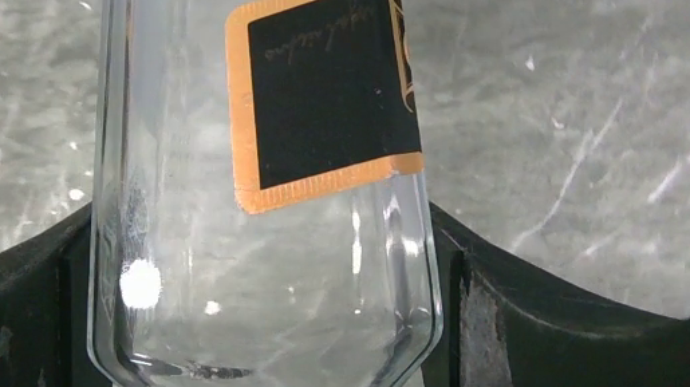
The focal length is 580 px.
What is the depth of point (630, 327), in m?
0.062
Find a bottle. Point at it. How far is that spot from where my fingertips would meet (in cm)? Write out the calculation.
Where the fingertips would meet: at (274, 209), depth ≈ 14.9 cm
Bottle: at (264, 307), depth ≈ 10.2 cm
Ahead = object depth - fingertip depth = 10.2 - 14.9 = -4.7 cm
Right of the fingertips ≈ 0.0 cm
Down from the fingertips ≈ 1.1 cm
Total distance = √(ahead² + right² + down²) = √((-4.7)² + 0.0² + 1.1²) = 4.8 cm
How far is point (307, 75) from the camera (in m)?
0.109
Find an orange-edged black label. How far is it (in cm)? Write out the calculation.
Pixel: (320, 75)
Edges: (231, 97), (410, 72)
Size in the image = √((410 - 231)² + (97 - 72)²) = 181 px
Actual size ≈ 3.4 cm
Distance from the camera = focal length × actual size / size in the image = 580 × 3.4 / 181 = 10.9 cm
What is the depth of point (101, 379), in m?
0.122
